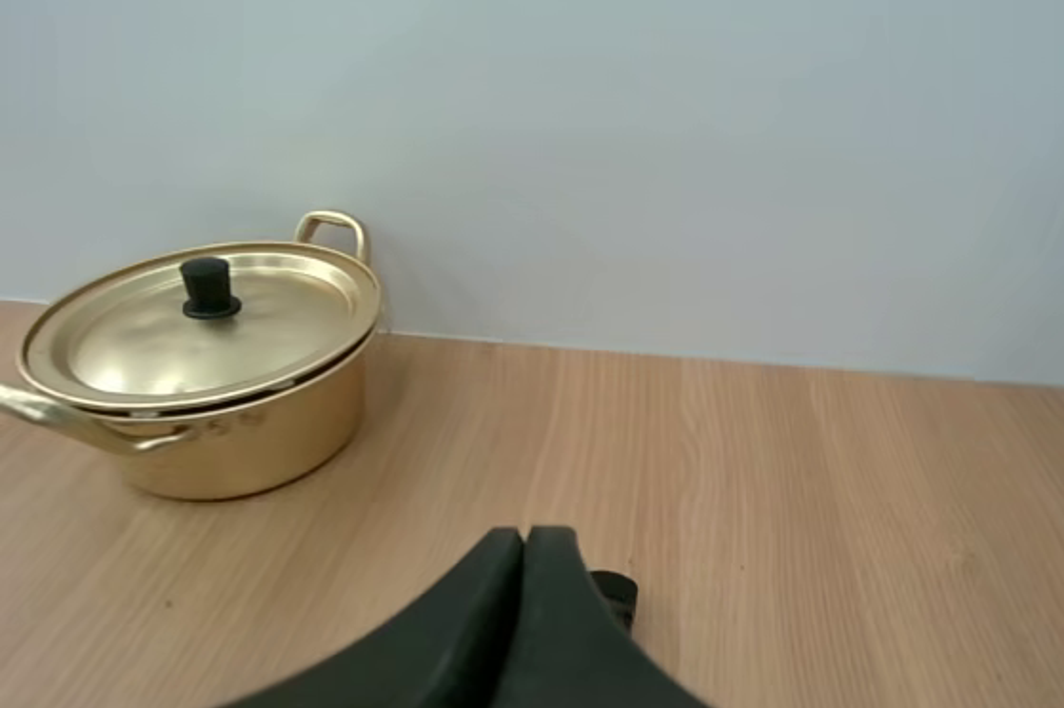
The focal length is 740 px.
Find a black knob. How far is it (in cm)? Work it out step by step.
Location: (204, 275)
Opposite edges: (207, 257), (213, 319)
Apparent size = √((213 - 207)² + (319 - 257)²) = 62 px
Physical size ≈ 3.2 cm
Depth = focal length × physical size / apparent size = 740 × 3.2 / 62 = 38.2 cm
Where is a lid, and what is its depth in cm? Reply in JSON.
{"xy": [210, 326], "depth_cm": 36.6}
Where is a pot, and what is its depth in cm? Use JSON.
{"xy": [204, 364], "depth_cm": 34.0}
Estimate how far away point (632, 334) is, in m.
0.50
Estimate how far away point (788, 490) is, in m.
0.40
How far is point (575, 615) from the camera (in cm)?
8.7
